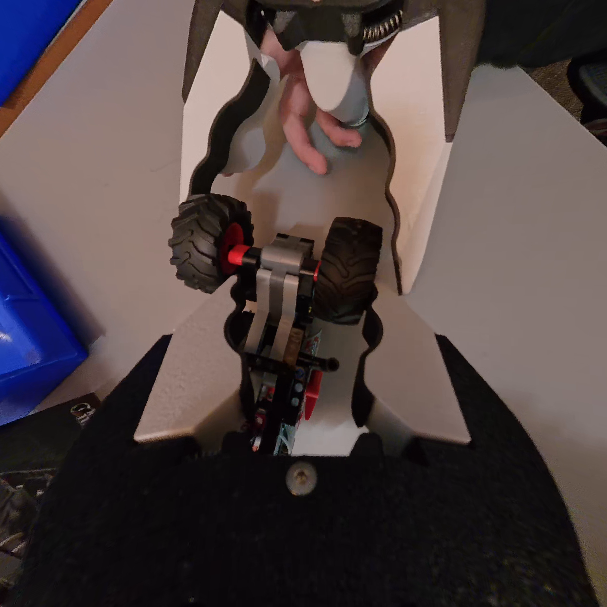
I need to know: is the spot at pixel (42, 199) nearer the camera than the spot at pixel (430, 11) is?
A) No
B) Yes

A

Looking at this photo, what's the depth of the spot at pixel (45, 405)?
A) 13.1 cm
B) 96.0 cm
C) 25.4 cm
D) 49.4 cm

C

Give me the range from the camera to the spot at pixel (15, 263).
A) 22.5 cm
B) 48.2 cm

A

please estimate depth for the spot at pixel (568, 507)
A) 9.7 cm
B) 18.4 cm

B

Give the depth of the spot at pixel (10, 527) relative to the camera.
A) 26.0 cm
B) 14.9 cm

B

Depth to the spot at pixel (337, 266), please.
A) 11.5 cm
B) 3.0 cm
C) 22.4 cm
D) 5.9 cm

A

